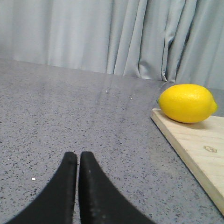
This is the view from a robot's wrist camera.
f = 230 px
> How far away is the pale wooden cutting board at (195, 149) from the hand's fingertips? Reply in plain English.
I estimate 25.6 cm.
